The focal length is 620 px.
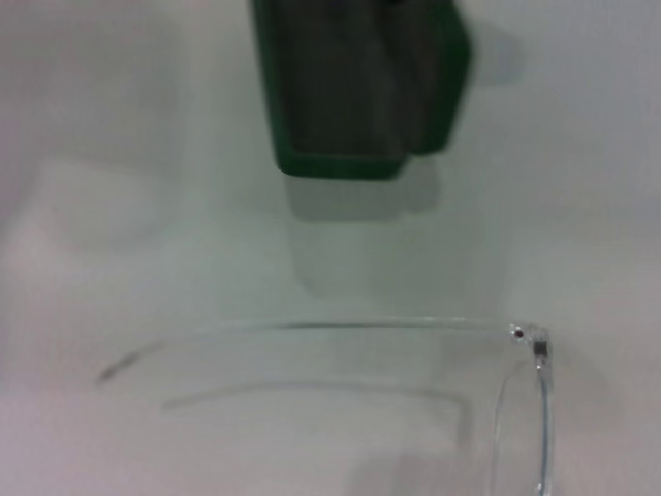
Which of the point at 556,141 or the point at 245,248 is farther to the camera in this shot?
the point at 556,141

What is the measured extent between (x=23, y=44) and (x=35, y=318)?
16.8 cm

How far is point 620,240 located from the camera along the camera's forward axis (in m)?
0.425

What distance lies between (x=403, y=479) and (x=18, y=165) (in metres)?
0.256

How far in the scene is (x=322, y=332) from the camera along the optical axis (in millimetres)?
332

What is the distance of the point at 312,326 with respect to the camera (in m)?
0.332

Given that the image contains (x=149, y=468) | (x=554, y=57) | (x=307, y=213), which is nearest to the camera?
(x=149, y=468)

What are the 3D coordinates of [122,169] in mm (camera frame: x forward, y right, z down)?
(346, -118, -44)

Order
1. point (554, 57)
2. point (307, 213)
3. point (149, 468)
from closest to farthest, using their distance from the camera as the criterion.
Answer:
1. point (149, 468)
2. point (307, 213)
3. point (554, 57)

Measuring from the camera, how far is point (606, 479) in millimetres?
344

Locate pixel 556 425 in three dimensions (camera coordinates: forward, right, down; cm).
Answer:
(35.0, 12.1, 9.8)

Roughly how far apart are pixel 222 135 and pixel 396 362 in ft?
0.547

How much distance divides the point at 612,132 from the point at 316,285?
27.2 cm

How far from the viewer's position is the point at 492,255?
38.7 centimetres

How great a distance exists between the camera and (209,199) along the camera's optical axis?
351mm

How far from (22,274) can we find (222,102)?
0.498ft

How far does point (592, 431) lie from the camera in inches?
13.96

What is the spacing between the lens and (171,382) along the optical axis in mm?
301

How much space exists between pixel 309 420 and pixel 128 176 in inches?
6.46

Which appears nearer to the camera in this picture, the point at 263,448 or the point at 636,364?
the point at 263,448

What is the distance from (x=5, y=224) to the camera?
0.315 metres

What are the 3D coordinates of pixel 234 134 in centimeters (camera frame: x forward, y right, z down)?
(37.5, -6.2, -6.9)
